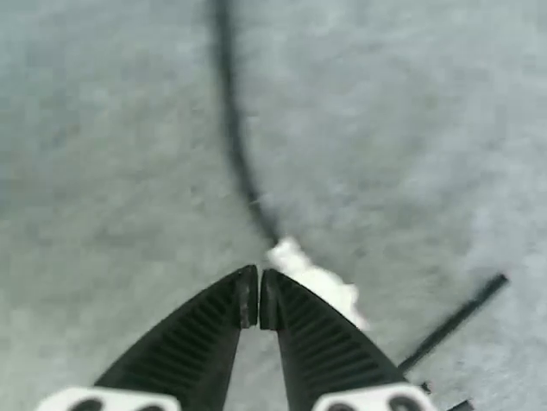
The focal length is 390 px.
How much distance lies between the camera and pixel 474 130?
152 mm

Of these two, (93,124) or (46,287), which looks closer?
(93,124)

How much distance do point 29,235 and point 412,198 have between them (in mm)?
144

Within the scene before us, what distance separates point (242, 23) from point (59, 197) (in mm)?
79

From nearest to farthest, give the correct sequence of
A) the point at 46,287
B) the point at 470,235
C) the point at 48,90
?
the point at 48,90 < the point at 46,287 < the point at 470,235

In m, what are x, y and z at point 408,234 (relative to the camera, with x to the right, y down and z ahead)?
(0.060, 0.013, 0.175)

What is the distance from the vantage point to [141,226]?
0.14 meters

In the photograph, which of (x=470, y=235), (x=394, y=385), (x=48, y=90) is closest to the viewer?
(x=394, y=385)

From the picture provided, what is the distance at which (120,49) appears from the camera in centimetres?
10.4

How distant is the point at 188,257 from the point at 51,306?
54mm

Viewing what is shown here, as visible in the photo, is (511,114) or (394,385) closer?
(394,385)

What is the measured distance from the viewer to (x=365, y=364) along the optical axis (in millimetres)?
86

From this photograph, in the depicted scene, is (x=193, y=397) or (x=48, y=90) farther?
(x=48, y=90)

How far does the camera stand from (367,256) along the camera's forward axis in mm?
176

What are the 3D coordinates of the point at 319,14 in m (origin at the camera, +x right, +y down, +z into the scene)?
(0.013, -0.055, 0.113)

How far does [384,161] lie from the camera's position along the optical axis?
0.487 ft

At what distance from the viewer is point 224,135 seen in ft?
0.41

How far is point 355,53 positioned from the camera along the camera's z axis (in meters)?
0.12

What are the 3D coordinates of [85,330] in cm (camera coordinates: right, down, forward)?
(-7.6, 5.0, 15.9)

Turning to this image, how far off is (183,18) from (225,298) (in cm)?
7.8

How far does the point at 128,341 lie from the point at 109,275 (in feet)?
0.13

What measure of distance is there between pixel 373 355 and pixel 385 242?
0.300ft

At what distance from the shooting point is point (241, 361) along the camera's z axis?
0.644ft
